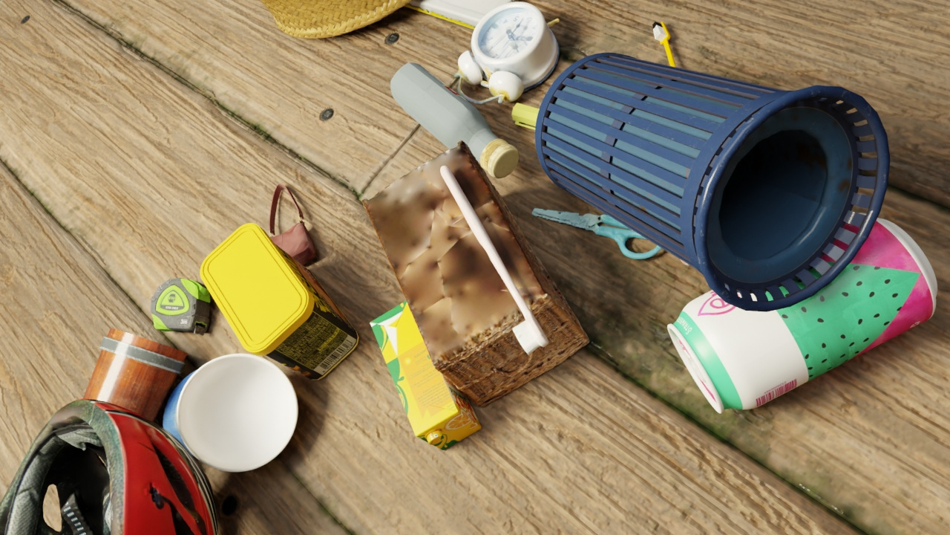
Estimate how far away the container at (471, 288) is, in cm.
59.0
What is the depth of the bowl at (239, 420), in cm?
63.2
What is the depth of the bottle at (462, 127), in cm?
69.3
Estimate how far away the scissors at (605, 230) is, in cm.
62.7
